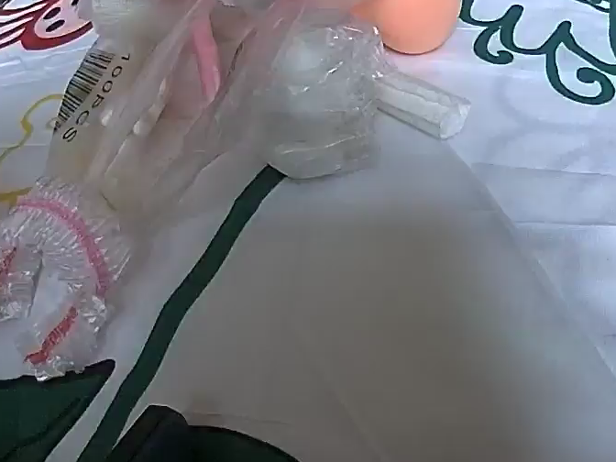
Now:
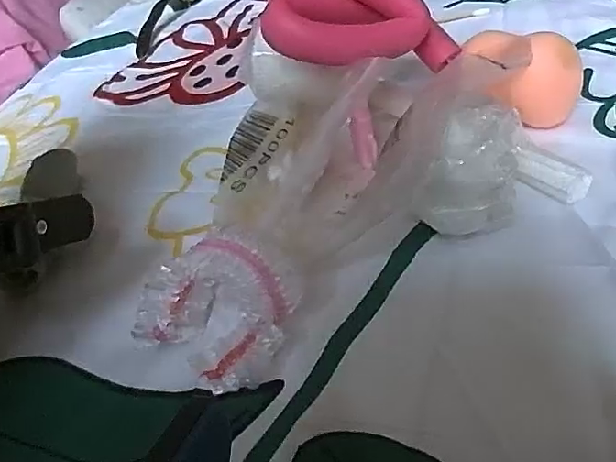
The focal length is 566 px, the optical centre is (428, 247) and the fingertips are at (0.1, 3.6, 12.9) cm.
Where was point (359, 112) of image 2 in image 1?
[202, 41]
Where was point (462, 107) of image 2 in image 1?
[311, 27]
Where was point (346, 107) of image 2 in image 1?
[181, 34]
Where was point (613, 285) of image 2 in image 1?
[496, 233]
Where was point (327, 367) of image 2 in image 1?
[160, 342]
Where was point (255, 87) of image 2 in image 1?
[97, 23]
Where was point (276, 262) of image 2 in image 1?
[99, 220]
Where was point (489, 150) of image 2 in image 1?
[340, 75]
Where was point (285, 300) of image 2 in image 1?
[108, 264]
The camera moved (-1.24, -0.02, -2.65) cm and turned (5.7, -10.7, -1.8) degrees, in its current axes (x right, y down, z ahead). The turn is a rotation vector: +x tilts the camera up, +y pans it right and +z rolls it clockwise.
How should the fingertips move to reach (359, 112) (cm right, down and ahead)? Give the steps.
In image 1: (202, 41)
Lens distortion: too large to triangulate
Depth ≈ 18.0 cm
Right of the camera = (x − centre x) × depth / focal length = (359 − 428) × 18.0 / 566 = -2.2 cm
Down from the camera = (y − centre y) × depth / focal length = (112 − 247) × 18.0 / 566 = -4.3 cm
From the fingertips = (right, down, depth) − fingertips = (-2.2, -4.3, 18.0) − (0.1, 3.6, 12.9) = (-2.3, -7.9, 5.1) cm
Between the fingers? no
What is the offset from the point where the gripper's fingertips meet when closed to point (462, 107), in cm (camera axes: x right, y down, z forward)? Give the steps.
In image 1: (311, 27)
Lens distortion: too large to triangulate
Depth ≈ 16.7 cm
Right of the camera = (x − centre x) × depth / focal length = (462 − 428) × 16.7 / 566 = 1.0 cm
Down from the camera = (y − centre y) × depth / focal length = (107 − 247) × 16.7 / 566 = -4.1 cm
From the fingertips = (right, down, depth) − fingertips = (1.0, -4.1, 16.7) − (0.1, 3.6, 12.9) = (0.9, -7.7, 3.8) cm
Between the fingers? no
